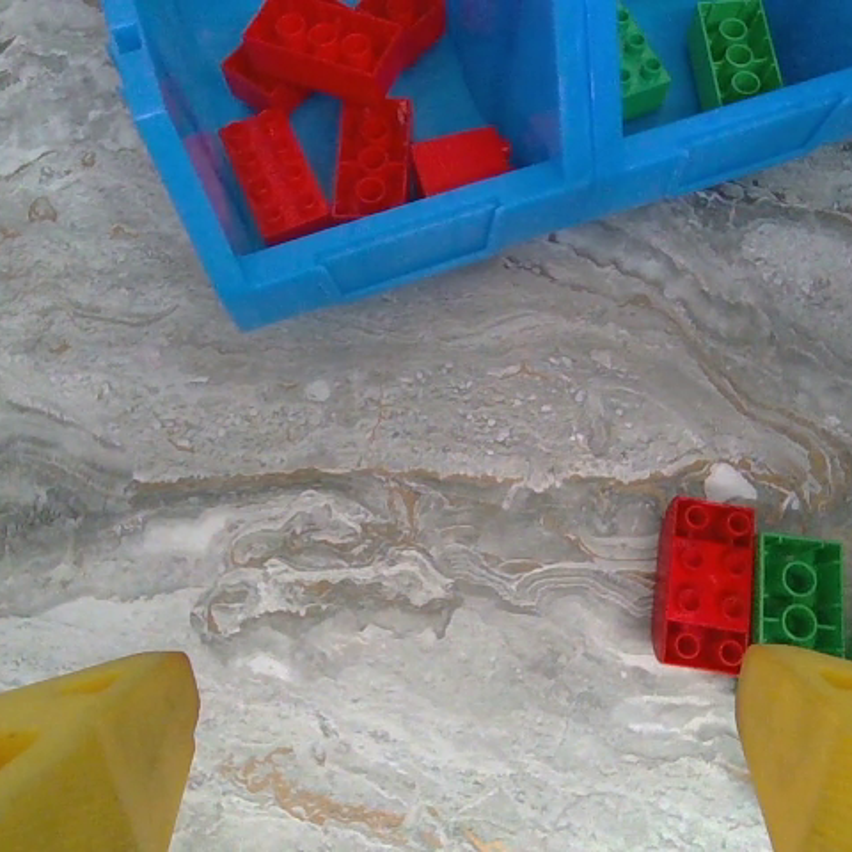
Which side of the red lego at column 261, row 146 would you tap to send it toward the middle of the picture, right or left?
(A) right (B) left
B
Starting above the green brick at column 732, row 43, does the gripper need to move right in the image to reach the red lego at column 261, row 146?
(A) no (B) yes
A
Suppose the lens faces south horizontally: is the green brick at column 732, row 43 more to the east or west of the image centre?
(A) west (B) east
A
